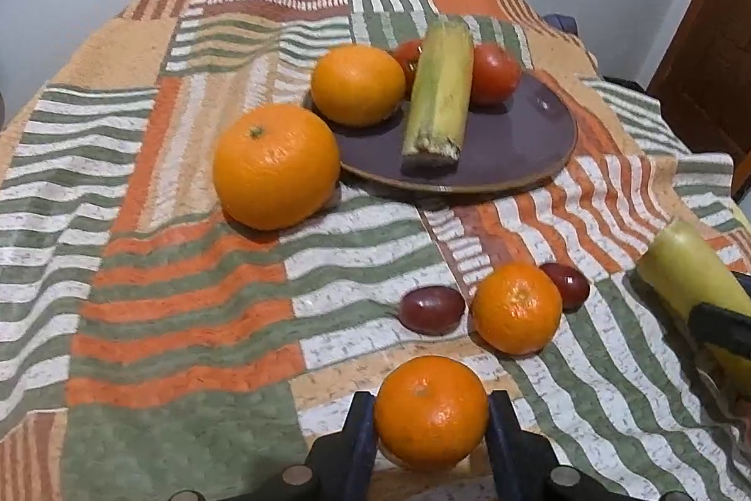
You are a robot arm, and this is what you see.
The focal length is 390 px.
Question: teleop here, will the small mandarin located at 432,411 fit between the pads at 2 cm open? (yes/no)
Answer: no

Question: I need the actual distance from the small mandarin located at 432,411 to the large orange located at 276,167, not the on-screen one.
Answer: About 12.7 cm, straight-line.

Question: What depth would a depth sensor at the camera report for the large orange located at 276,167?
Answer: Approximately 15.5 cm.

Question: If you stretched a string from the dark plate located at 514,150 straight to the striped tablecloth located at 179,289, how long would it be?
Answer: Around 21.5 cm, point to point.

